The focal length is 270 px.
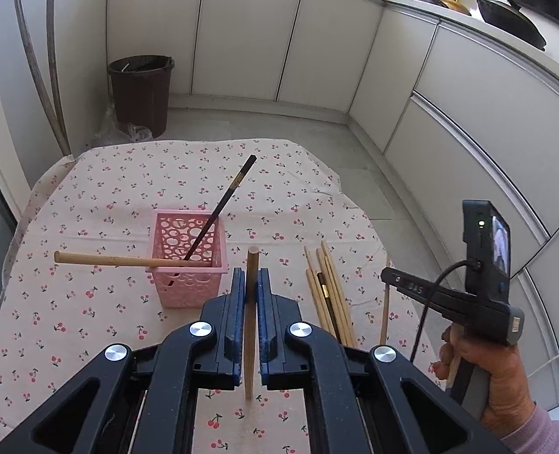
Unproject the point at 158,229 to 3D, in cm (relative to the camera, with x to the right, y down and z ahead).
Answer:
(-13.0, 0.4, 27.3)

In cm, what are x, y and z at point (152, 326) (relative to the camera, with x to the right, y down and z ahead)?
(-14.7, 12.2, 28.1)

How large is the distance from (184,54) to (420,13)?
1.008m

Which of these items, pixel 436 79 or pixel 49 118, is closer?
pixel 49 118

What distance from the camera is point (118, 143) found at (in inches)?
31.59

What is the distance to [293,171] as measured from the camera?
0.536 m

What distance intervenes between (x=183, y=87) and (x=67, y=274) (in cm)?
104.9

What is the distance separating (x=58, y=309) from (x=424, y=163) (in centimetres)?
108.0

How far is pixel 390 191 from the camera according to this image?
108.9cm

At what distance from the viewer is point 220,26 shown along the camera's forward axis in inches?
34.12

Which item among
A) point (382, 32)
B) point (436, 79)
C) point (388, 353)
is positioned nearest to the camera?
point (388, 353)

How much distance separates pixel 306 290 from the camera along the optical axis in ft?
1.215

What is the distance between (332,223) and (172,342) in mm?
424

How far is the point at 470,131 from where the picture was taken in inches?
25.60

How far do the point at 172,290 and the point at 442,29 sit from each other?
3.623 feet

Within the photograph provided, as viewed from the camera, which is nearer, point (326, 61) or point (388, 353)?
point (388, 353)

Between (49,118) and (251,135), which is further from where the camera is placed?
(251,135)

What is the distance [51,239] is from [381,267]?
0.535m

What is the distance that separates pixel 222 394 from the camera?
0.830 feet

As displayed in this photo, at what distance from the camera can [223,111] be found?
47.21 inches

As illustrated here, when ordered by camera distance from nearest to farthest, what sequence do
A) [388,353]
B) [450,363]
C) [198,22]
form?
[388,353]
[450,363]
[198,22]

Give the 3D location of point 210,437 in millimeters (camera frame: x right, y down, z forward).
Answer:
(-65, 225, 216)

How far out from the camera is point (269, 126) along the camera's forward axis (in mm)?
1202
